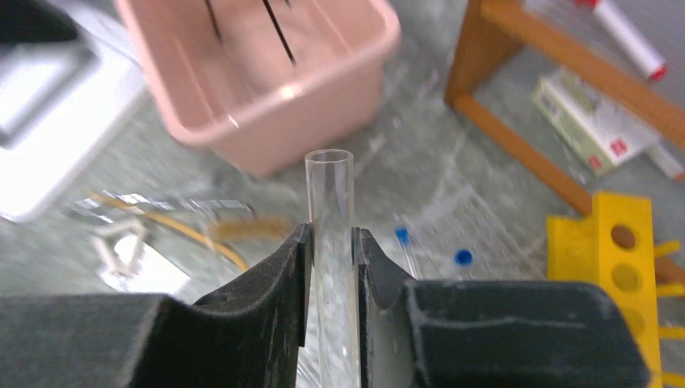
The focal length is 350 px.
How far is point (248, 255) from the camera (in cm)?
38.8
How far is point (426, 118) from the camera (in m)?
0.42
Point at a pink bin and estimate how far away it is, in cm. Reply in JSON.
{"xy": [250, 107], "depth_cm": 27.8}
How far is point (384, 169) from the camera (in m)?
0.41
